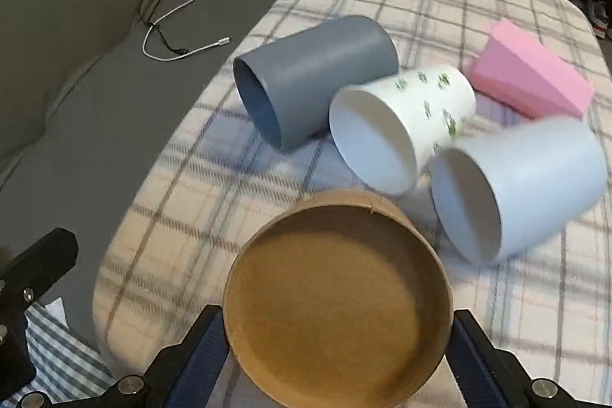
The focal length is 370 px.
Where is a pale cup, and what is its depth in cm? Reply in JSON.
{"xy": [516, 185], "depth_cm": 16.7}
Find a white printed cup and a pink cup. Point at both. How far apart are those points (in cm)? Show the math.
White printed cup: pixel (397, 125), depth ≈ 19.3 cm
Pink cup: pixel (528, 77), depth ≈ 24.0 cm
Difference across the image ≈ 12.7 cm
Depth difference = 24.0 - 19.3 = 4.7 cm
Straight-line distance = √(difference across the image² + depth difference²) = √(12.7² + 4.7²) = 13.5 cm
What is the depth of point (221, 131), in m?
0.269
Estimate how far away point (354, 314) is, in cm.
11.3
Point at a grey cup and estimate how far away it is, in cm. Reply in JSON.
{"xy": [315, 83], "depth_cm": 21.6}
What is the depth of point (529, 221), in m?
0.173
